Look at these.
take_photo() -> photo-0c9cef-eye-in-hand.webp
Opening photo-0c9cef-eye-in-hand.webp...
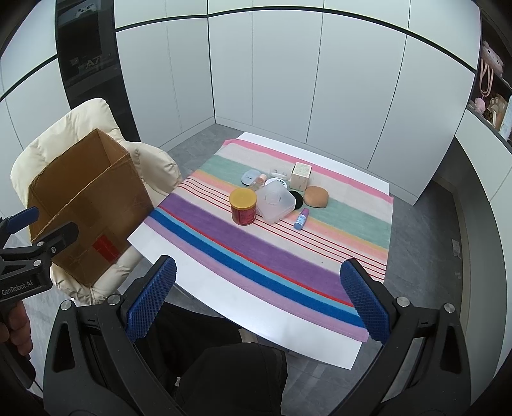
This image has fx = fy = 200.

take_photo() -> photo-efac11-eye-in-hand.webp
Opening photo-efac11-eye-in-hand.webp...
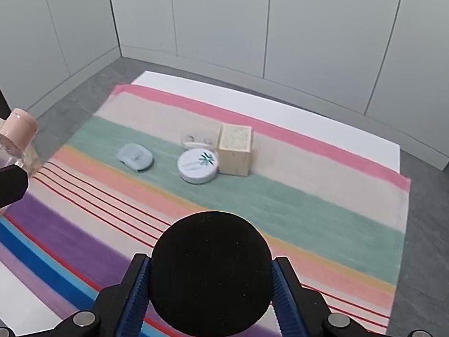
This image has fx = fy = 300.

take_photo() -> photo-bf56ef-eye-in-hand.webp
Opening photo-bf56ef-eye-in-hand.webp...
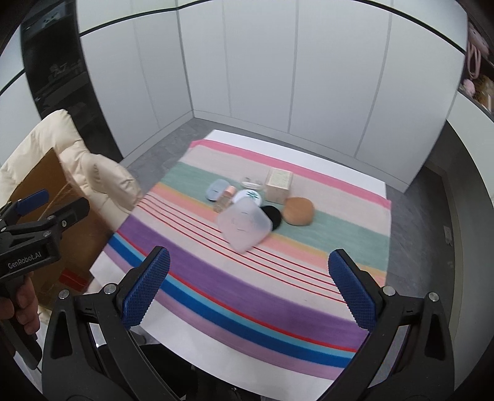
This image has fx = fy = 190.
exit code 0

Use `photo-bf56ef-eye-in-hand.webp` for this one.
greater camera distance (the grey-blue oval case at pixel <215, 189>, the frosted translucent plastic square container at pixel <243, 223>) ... The grey-blue oval case
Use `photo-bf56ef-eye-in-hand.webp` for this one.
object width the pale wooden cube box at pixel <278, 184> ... 4.7 cm
